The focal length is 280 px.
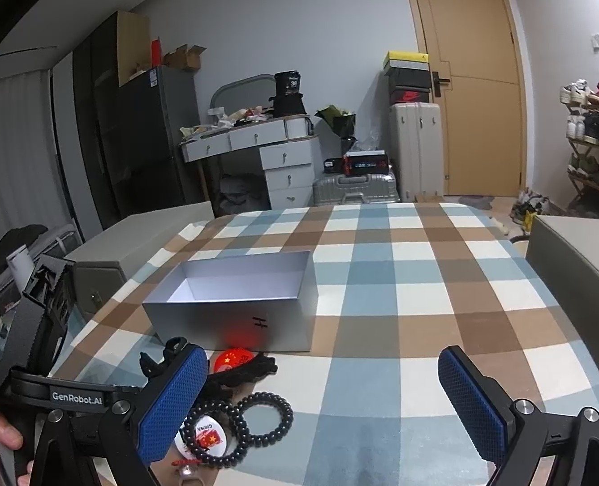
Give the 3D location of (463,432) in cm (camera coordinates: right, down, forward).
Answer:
(11.6, 13.6, 13.8)

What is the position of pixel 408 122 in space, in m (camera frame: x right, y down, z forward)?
(0.620, -0.726, 1.427)

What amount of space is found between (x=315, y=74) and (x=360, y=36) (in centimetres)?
48.5

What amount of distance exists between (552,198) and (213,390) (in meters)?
2.390

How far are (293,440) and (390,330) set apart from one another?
0.146 meters

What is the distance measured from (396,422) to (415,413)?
0.017 meters

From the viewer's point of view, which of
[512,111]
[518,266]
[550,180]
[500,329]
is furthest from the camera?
[512,111]

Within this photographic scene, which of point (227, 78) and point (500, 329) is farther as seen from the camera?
point (227, 78)

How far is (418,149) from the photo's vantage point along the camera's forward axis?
4.861 ft

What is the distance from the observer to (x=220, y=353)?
26.8cm

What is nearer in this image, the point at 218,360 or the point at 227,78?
the point at 218,360

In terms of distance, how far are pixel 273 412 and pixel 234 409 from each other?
0.032m

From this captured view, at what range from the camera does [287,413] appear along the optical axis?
0.184 metres

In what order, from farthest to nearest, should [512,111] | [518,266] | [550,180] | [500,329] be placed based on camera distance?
[512,111], [550,180], [518,266], [500,329]

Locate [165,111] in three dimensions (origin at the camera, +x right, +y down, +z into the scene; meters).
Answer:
(-1.021, -1.001, 1.739)

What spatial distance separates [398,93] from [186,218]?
1494 millimetres

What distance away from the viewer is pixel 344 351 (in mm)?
245

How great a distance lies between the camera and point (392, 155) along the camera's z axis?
1755 mm

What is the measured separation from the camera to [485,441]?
52mm

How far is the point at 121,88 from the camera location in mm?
1692

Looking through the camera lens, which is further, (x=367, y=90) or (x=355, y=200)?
(x=367, y=90)

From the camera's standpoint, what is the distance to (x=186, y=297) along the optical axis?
350 millimetres

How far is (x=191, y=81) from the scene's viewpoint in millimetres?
2001
